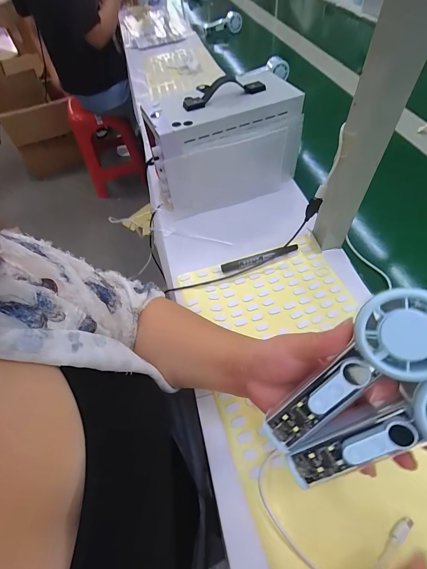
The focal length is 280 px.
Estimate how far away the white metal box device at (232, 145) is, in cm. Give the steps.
Opposite edges: (148, 141), (304, 99)
Real span parallel to the image plane ≈ 30.1 cm
Span in the image = √((304 - 148)² + (141 - 99)²) = 162 px
Depth = focal length × real span / span in the image = 280 × 30.1 / 162 = 52.0 cm
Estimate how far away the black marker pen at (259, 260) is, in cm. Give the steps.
Opposite edges: (221, 270), (297, 248)
Real span parallel to the image plane ≈ 13.0 cm
Span in the image = √((297 - 221)² + (270 - 248)²) = 79 px
Depth = focal length × real span / span in the image = 280 × 13.0 / 79 = 46.1 cm
